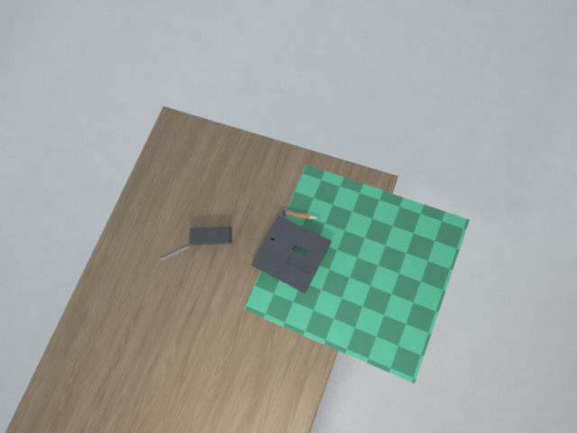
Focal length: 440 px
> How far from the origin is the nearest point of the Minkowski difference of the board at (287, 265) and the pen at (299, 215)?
Around 0.3 in.
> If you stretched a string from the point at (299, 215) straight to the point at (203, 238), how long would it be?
Around 8.7 in.
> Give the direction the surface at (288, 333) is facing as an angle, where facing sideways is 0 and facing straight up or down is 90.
Around 89 degrees.
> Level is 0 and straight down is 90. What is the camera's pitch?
Around 72 degrees.
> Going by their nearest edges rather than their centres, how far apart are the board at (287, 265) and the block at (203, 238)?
Around 2.7 in.
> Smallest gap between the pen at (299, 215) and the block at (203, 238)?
Around 4.7 in.
